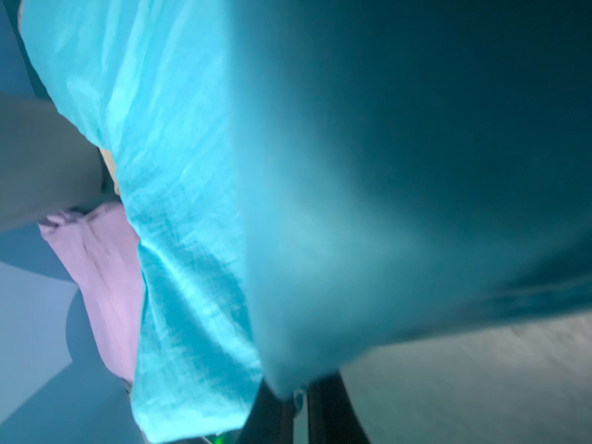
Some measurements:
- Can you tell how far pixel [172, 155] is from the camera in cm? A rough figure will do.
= 11
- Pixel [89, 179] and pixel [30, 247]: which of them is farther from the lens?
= pixel [30, 247]
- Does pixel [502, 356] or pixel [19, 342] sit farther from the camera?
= pixel [19, 342]
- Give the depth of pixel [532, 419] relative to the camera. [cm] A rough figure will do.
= 10
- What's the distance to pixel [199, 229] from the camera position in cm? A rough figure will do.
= 10
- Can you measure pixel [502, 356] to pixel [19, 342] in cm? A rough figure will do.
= 62
